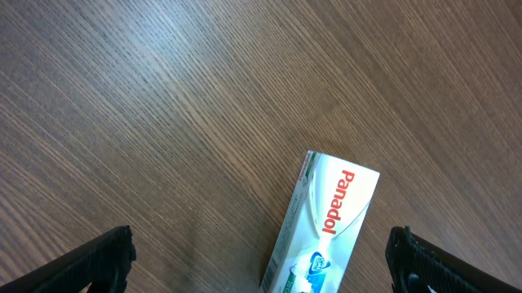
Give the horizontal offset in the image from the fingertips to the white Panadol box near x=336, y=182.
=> 5.4 cm to the right
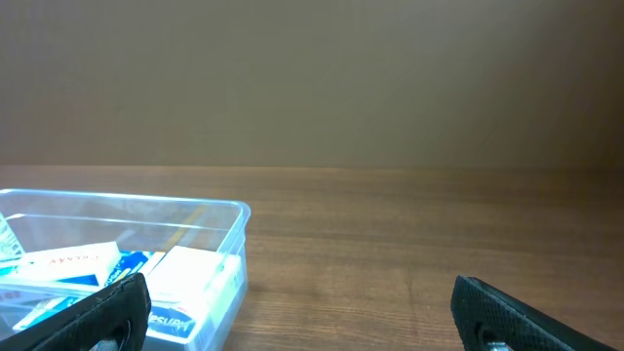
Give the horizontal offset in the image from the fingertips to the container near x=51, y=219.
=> 31.1 cm to the left
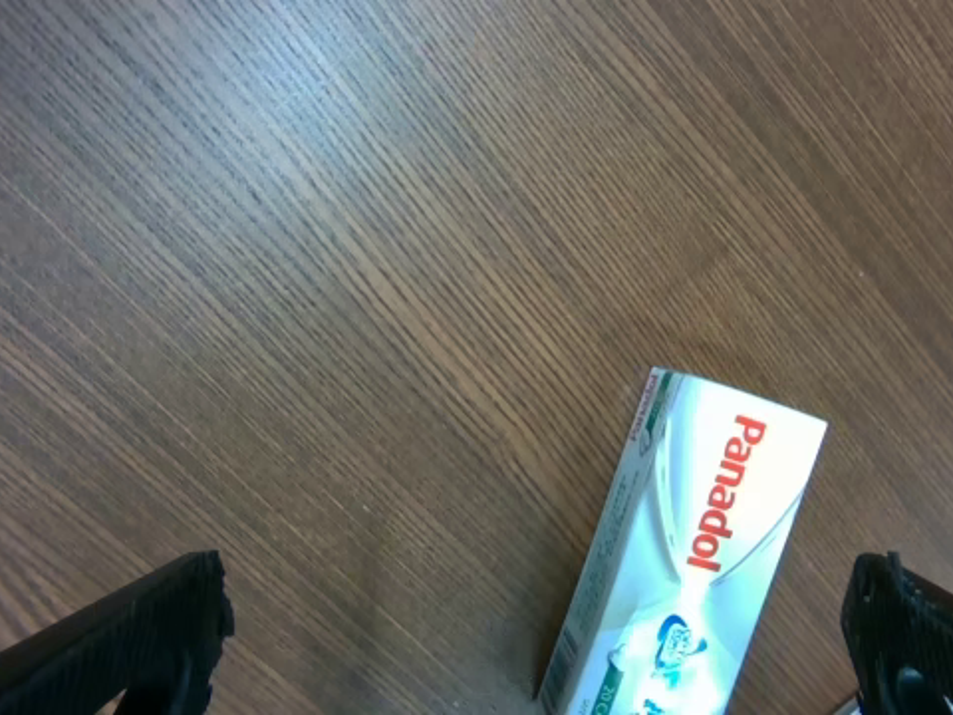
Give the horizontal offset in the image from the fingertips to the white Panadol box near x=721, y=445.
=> 5.4 cm to the right
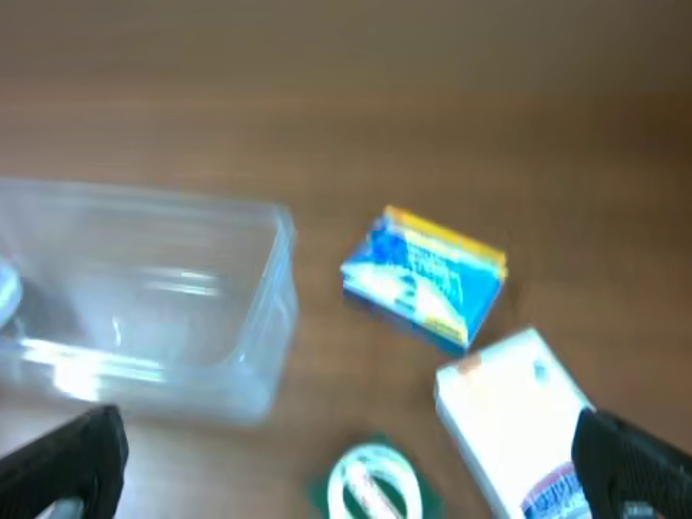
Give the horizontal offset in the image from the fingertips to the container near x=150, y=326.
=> 17.9 cm to the left
